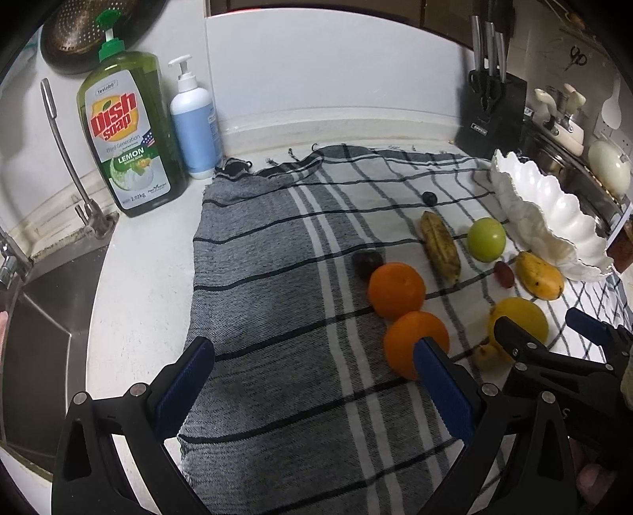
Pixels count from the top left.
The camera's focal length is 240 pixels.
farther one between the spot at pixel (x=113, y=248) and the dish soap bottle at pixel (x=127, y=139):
the spot at pixel (x=113, y=248)
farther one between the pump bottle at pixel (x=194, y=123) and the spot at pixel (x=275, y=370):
the pump bottle at pixel (x=194, y=123)
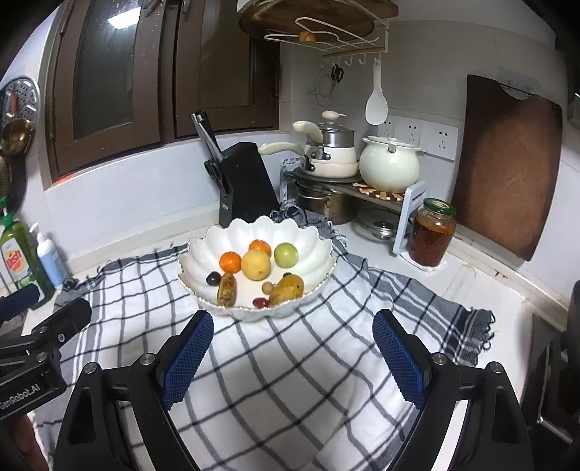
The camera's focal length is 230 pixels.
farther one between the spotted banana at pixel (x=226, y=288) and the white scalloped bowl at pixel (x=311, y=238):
the white scalloped bowl
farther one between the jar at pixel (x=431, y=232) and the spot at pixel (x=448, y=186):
the spot at pixel (x=448, y=186)
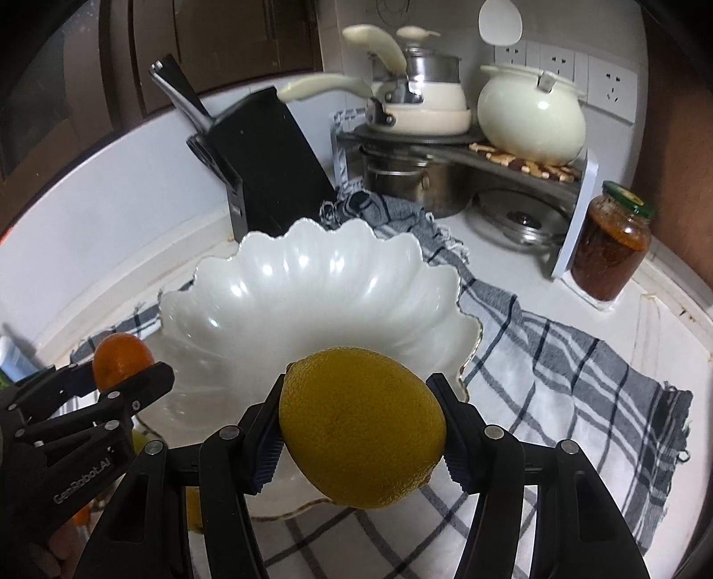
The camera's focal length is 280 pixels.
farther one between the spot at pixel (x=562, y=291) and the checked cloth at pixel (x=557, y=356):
the spot at pixel (x=562, y=291)
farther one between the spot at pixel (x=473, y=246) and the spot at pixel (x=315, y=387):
the spot at pixel (x=473, y=246)
